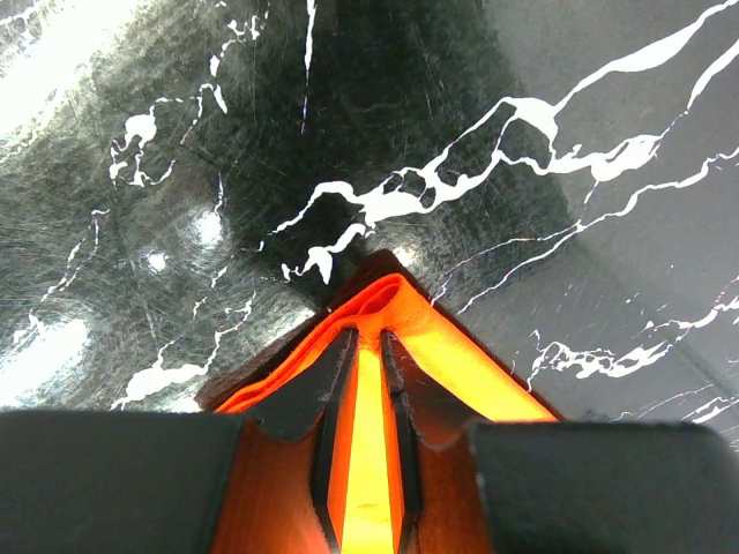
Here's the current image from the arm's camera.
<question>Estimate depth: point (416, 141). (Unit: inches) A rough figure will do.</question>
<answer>5 in.</answer>
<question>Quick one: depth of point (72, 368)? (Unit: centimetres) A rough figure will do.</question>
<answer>14 cm.</answer>
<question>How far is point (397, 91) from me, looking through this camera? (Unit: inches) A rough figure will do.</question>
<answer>4 in.</answer>
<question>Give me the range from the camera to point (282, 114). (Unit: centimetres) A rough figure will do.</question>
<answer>11 cm.</answer>
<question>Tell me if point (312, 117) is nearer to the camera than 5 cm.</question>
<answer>No.</answer>
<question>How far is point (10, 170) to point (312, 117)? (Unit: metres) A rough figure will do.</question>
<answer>0.07 m.</answer>
